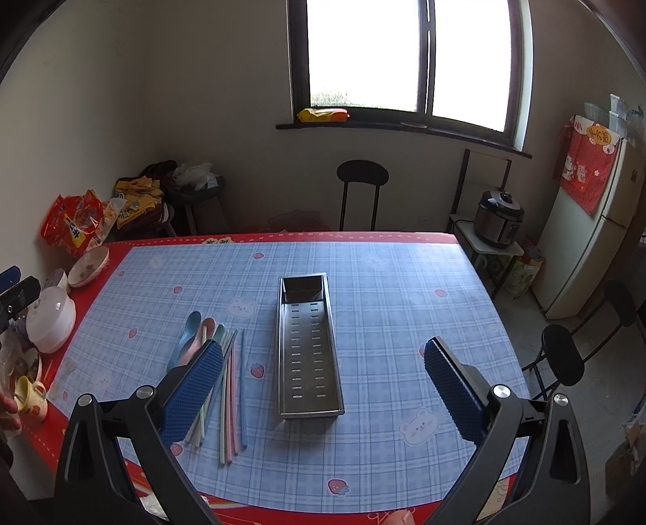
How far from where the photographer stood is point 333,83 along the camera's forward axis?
3.481 feet

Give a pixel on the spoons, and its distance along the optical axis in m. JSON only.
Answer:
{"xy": [192, 321], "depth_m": 0.450}

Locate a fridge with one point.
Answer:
(594, 226)

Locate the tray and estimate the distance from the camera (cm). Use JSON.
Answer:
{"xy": [309, 351], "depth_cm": 42.0}

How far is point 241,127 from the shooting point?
3.647 feet

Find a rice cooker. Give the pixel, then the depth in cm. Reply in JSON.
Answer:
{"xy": [499, 218], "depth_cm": 101.5}

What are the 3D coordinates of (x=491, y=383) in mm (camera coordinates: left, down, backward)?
(-307, 208, -336)

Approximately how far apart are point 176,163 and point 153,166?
151 mm

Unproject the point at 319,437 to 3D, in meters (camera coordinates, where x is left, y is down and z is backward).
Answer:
(0.002, 0.249, -0.306)

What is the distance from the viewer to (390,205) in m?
1.40

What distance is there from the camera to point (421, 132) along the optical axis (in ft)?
3.60

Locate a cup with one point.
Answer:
[30,398]

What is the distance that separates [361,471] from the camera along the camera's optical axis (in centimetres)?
26.1

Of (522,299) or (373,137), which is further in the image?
(522,299)

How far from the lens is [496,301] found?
1418mm

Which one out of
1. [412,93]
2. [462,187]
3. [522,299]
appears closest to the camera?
[412,93]

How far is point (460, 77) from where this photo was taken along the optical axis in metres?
0.95

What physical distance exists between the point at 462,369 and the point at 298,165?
52.22 inches

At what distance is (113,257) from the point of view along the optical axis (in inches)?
25.72

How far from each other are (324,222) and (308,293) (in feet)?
3.28

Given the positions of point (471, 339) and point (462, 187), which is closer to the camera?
point (471, 339)

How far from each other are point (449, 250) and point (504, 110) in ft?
4.45
